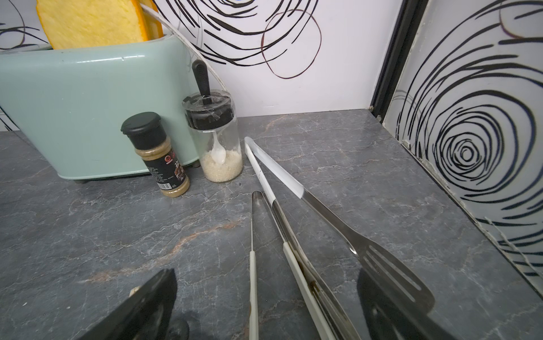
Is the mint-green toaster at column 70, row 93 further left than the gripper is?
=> Yep.
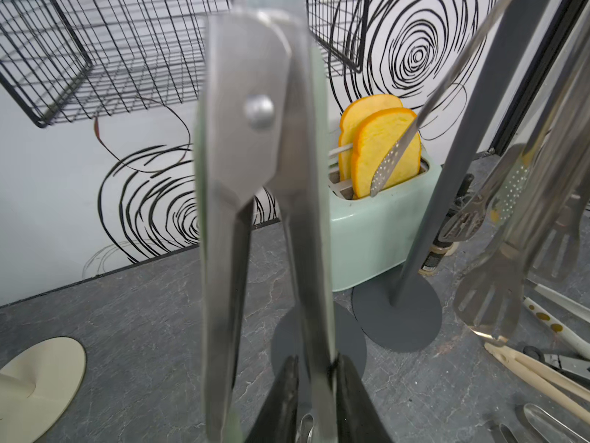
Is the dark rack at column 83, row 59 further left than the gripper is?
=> Yep.
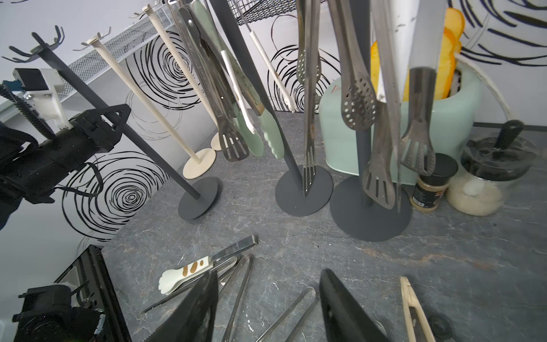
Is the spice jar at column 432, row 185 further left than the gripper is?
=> Nope.
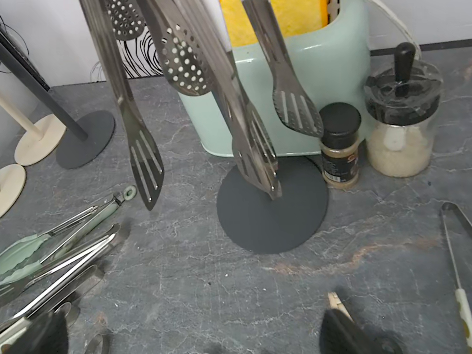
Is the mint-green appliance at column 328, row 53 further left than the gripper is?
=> Nope.
